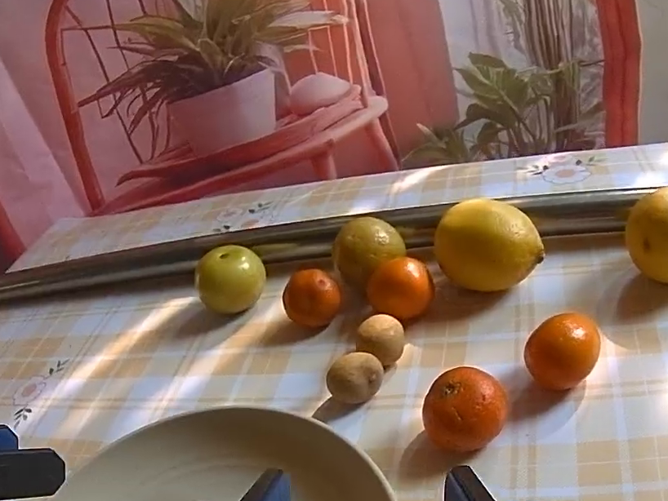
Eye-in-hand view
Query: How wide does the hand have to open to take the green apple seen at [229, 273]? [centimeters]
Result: About 4.6 cm.
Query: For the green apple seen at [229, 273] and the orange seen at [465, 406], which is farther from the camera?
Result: The green apple is the farther one.
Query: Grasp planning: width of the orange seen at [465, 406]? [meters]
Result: It's about 0.037 m across.
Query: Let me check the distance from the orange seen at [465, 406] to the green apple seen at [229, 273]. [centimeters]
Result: I get 19.5 cm.
